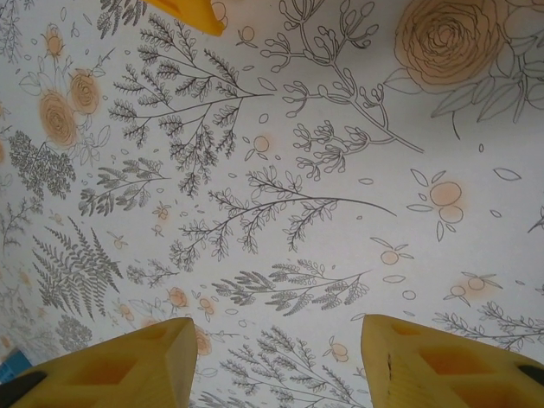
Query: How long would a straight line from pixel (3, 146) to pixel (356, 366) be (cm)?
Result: 34.0 centimetres or so.
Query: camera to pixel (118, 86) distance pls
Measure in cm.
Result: I'd say 21.5 centimetres.
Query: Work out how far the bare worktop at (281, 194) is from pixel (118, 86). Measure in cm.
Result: It's about 12.7 centimetres.
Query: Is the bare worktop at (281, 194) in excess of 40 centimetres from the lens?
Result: no
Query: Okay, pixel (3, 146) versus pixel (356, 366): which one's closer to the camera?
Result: Pixel (356, 366) is the nearer one.
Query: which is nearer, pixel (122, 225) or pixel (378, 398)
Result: Pixel (378, 398).
